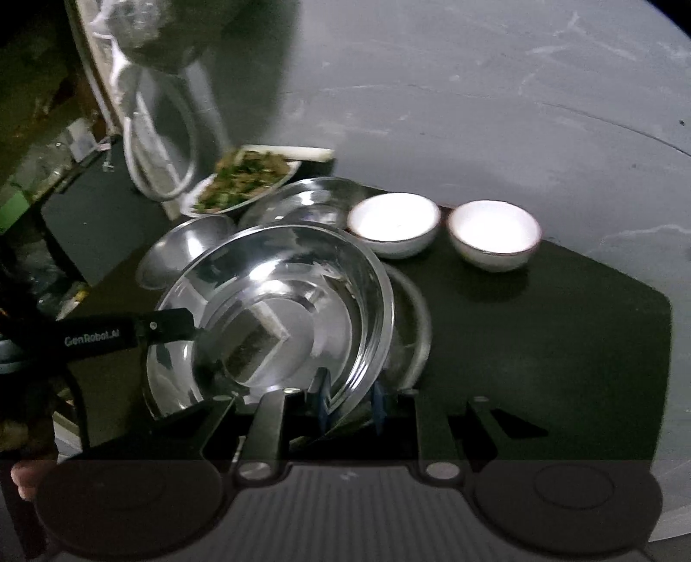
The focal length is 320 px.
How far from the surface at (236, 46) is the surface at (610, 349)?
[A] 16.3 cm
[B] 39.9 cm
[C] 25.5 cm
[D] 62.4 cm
[D] 62.4 cm
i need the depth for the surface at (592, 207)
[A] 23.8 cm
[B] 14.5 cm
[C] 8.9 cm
[A] 23.8 cm
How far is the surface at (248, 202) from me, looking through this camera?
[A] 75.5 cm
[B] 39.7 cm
[B] 39.7 cm
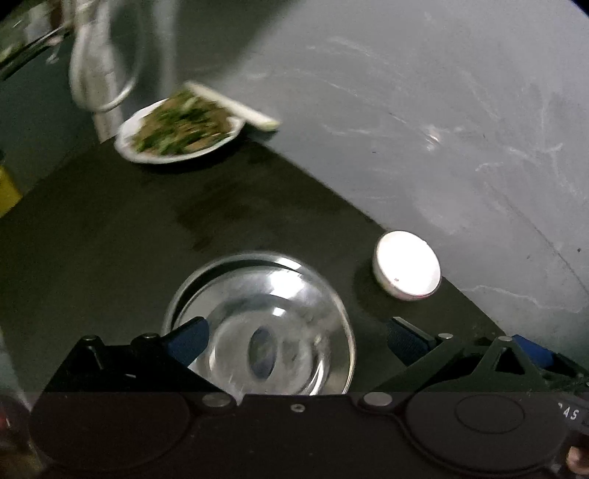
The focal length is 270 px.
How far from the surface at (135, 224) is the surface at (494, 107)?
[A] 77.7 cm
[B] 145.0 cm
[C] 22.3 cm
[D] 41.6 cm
[D] 41.6 cm
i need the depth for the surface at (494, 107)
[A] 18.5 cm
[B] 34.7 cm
[A] 18.5 cm
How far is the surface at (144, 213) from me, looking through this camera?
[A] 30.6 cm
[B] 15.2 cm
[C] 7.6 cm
[A] 30.6 cm
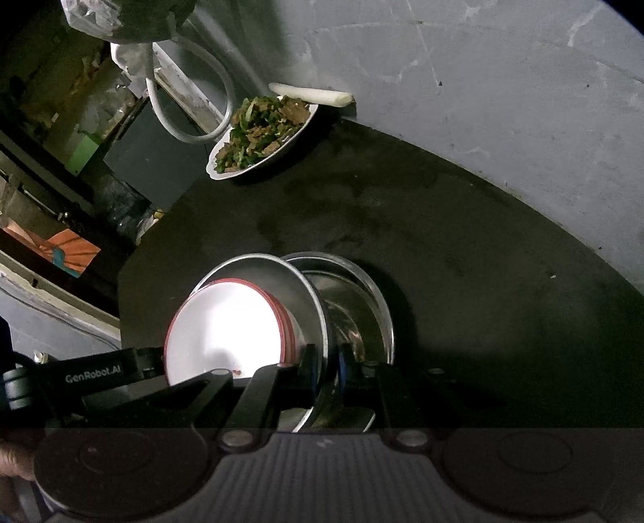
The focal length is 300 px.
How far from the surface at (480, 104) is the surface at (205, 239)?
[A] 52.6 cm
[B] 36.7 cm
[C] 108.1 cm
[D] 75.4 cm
[B] 36.7 cm
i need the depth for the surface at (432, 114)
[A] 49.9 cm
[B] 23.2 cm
[B] 23.2 cm
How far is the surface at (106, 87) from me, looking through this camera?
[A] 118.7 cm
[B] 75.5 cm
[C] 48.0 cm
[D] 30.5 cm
[A] 118.7 cm
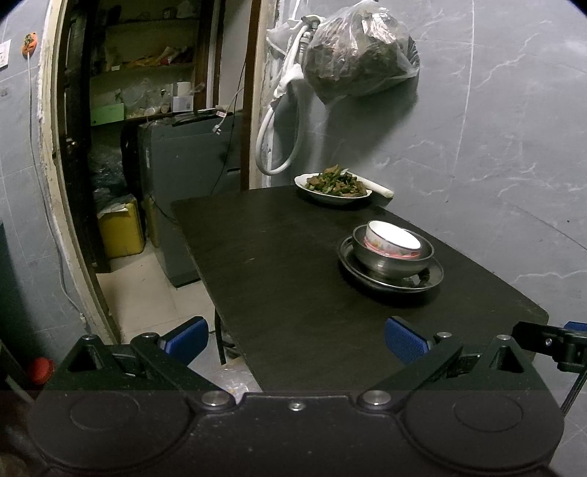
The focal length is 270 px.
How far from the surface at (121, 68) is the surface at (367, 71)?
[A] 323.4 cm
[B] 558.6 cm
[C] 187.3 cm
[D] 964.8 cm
[C] 187.3 cm
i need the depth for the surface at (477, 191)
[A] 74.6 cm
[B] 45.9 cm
[B] 45.9 cm
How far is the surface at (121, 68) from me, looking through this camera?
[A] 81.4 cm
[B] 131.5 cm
[B] 131.5 cm
